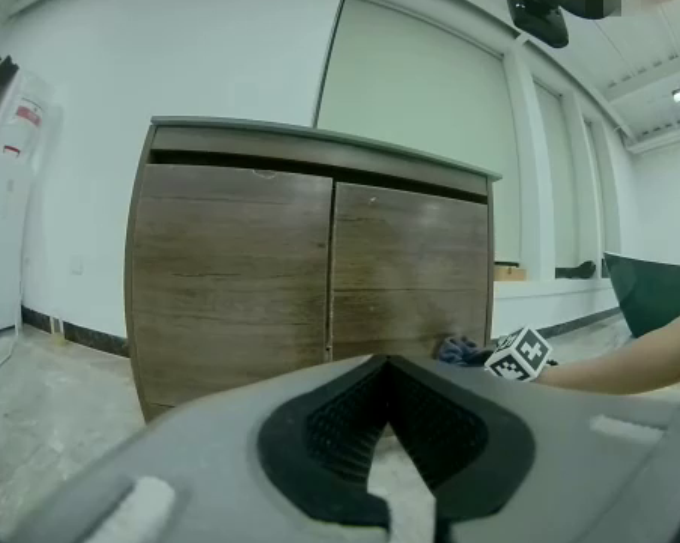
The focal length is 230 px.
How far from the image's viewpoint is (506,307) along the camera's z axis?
1.09 m

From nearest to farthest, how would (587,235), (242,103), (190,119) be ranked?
1. (190,119)
2. (242,103)
3. (587,235)

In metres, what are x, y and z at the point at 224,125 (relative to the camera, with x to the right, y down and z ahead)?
(-0.220, -0.257, 0.351)

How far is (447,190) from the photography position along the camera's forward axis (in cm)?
43.3

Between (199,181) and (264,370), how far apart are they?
1.156ft

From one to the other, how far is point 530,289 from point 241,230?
61.06 inches

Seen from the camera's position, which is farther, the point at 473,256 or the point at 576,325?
the point at 576,325

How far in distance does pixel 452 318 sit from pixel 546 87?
2.89m

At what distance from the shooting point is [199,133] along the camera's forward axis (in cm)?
35.0

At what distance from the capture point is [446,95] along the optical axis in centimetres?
114.9

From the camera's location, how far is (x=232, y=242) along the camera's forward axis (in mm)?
378

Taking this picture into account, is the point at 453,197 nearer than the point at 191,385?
No

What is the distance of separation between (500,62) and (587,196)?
1.55 metres

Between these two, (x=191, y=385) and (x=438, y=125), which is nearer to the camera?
(x=191, y=385)

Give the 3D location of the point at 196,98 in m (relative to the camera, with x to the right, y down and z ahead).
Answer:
(-0.680, -0.738, 0.781)

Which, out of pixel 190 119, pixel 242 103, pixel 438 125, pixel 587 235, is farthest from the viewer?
pixel 587 235

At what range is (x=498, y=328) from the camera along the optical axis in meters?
1.09

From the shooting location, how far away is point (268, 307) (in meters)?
0.40

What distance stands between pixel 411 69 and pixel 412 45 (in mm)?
261

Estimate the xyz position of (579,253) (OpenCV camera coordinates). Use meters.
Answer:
(2.247, -0.105, 1.421)

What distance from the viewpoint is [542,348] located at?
27.7 cm

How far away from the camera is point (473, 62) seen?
1.16 meters
